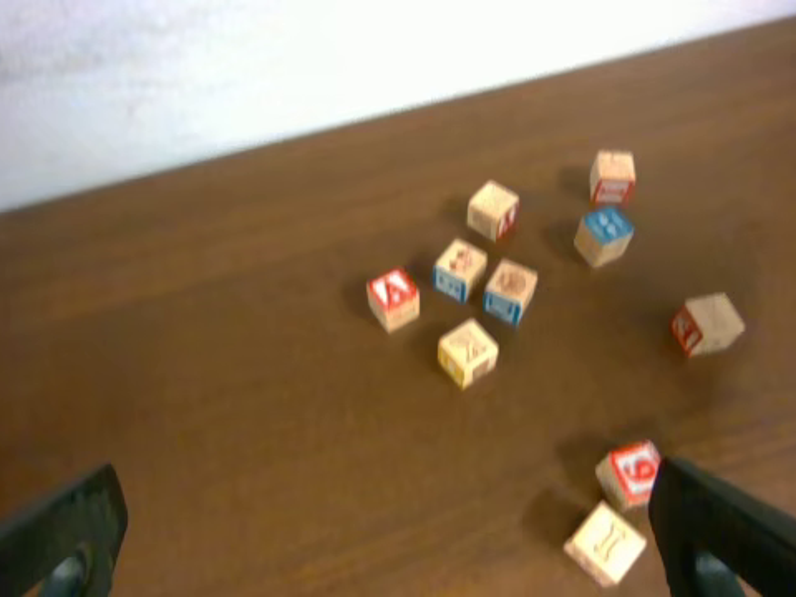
From the fingertips, the distance to the pale block located at (468, 350) comes to twenty-eight centimetres.
The axial distance from the jaws to the bird cube located at (606, 546) is fourteen centimetres.
Lining the jaws up with the bird cube located at (606, 546) requires a translation of twelve centimetres to the right and eighteen centimetres down.
